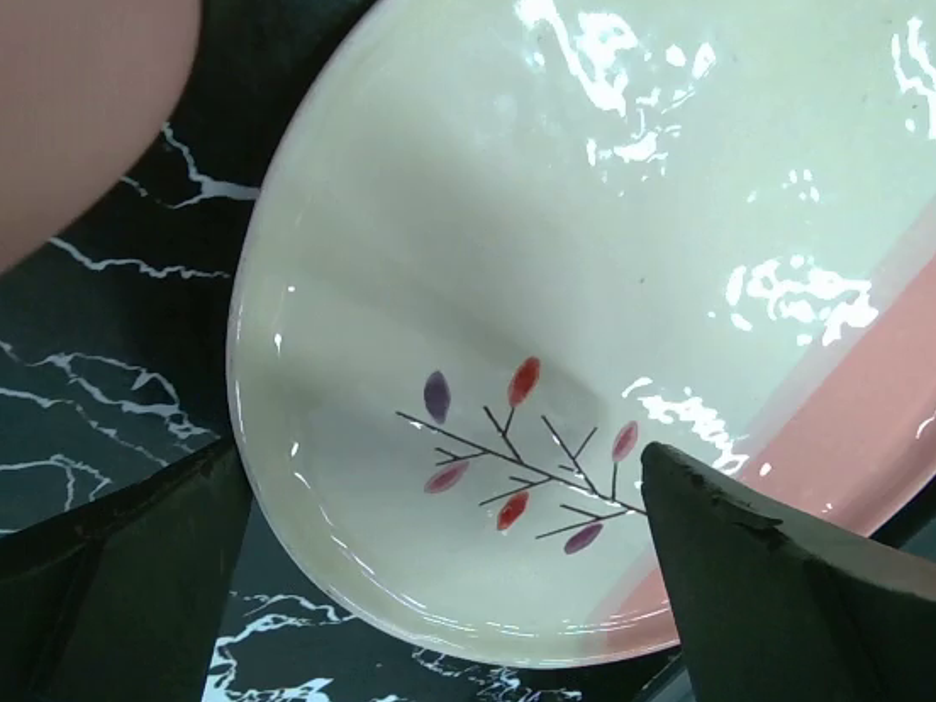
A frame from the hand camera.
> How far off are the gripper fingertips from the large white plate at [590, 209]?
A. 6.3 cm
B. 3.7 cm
A. 6.3 cm
